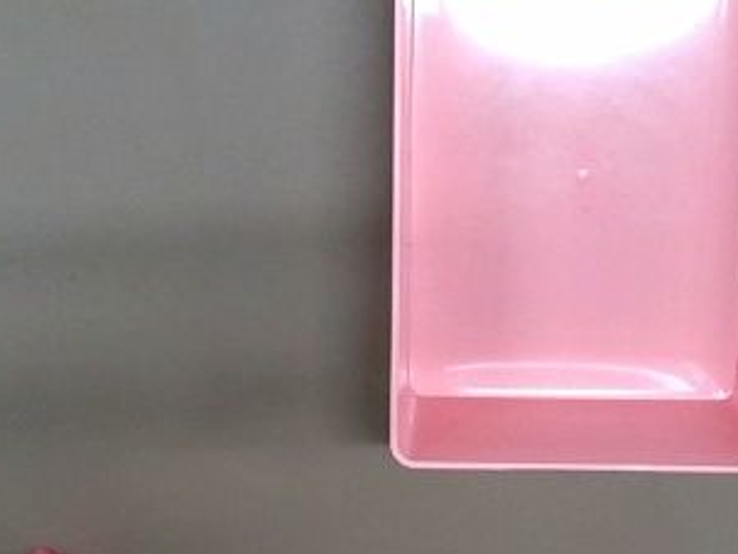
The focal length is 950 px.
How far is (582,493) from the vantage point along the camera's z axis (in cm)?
66.1

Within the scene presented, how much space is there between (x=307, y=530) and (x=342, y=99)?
303 millimetres

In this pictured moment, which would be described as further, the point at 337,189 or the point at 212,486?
the point at 212,486

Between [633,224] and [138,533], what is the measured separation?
40.9cm

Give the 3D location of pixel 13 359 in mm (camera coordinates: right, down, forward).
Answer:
(-248, 57, 658)

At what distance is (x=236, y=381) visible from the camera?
65.5cm

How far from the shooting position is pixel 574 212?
621 millimetres

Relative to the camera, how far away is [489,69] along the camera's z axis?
23.81 inches

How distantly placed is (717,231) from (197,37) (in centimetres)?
35.9

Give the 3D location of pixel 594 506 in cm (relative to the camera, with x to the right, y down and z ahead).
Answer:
(15.8, 16.1, 66.3)

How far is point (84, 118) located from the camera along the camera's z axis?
2.042ft

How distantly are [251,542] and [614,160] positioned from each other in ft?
1.20

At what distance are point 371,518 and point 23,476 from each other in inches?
9.89

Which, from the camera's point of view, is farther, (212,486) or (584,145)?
(212,486)

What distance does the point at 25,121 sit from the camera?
0.62m

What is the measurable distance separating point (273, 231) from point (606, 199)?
0.720 ft

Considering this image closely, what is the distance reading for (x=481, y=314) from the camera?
638 millimetres

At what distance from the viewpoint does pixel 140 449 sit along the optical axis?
26.29 inches

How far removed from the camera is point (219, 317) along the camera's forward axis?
0.65m

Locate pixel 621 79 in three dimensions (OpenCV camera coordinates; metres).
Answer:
(0.160, -0.125, 0.603)

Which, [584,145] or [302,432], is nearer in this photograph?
[584,145]
